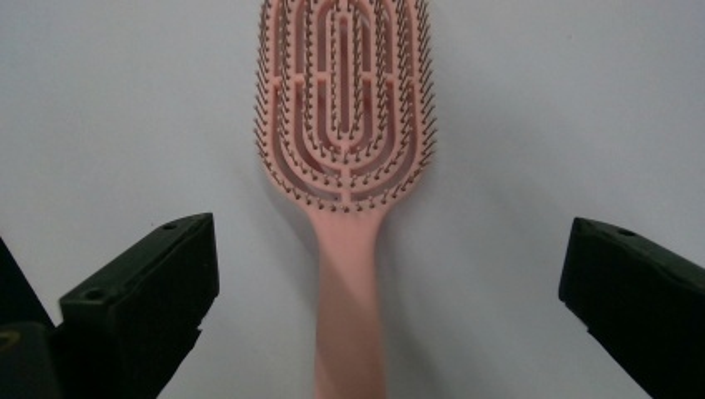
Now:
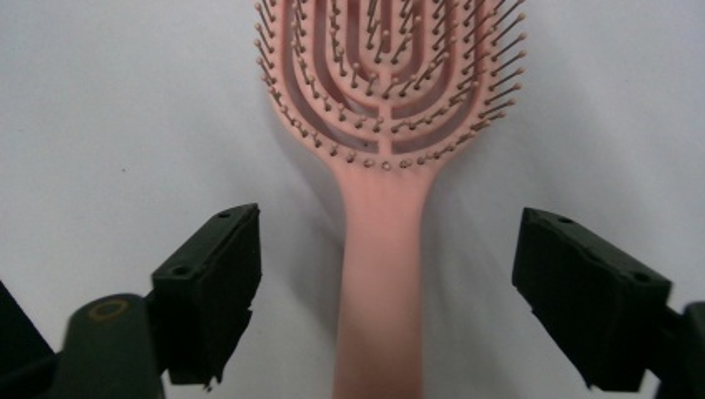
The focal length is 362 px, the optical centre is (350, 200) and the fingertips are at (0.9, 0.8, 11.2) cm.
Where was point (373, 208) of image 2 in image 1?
[341, 245]
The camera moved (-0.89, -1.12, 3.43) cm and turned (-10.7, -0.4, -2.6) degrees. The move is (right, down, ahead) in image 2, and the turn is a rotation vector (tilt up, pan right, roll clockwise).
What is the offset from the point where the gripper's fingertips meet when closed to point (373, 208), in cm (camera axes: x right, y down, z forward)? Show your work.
Same point in image 1: (341, 245)
Lens distortion: small
Corrected for the turn = (341, 245) rotated by (10.7, 0.4, 2.6) degrees = (343, 177)
Parallax in y = 177 - 208 = -31 px
Pixels from centre = 177 - 200 = -23 px
Depth = (focal length * move down - pixels from centre * move ahead) / parallax = (362 * (-1.12) - (-23) * 3.43) / (-31) = (-405.44 - (-78.89)) / (-31) = -326.55 / (-31) = 10.5 cm
Right of the camera = (x - centre x) * depth / focal length = (373 - 350) * 10.5 / 362 = 0.7 cm
Down from the camera = (y - centre y) * depth / focal length = (208 - 200) * 10.5 / 362 = 0.2 cm
Offset = (right, down, depth) - fingertips = (0.7, 0.2, 10.5) - (0.9, 0.8, 11.2) = (-0.2, -0.6, -0.7) cm
Is that point where the fingertips would close? yes
